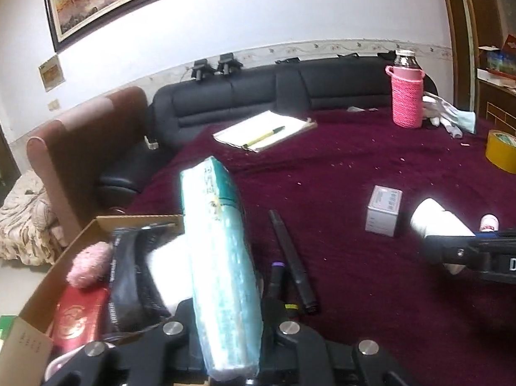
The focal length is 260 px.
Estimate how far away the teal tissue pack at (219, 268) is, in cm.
9.3
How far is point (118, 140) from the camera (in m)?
1.429
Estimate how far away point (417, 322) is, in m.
0.155
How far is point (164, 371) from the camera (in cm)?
6.1
